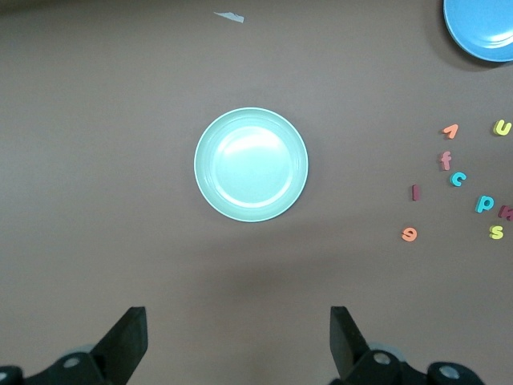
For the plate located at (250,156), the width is 19.6 centimetres.
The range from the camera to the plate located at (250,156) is 55.5 centimetres.
